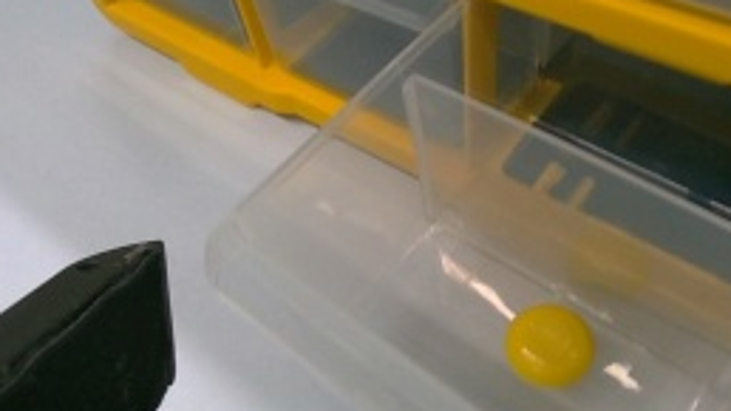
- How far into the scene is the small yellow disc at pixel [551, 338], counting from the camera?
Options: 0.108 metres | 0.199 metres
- 0.199 metres
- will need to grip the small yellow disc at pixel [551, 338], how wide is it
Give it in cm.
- 2.8 centimetres
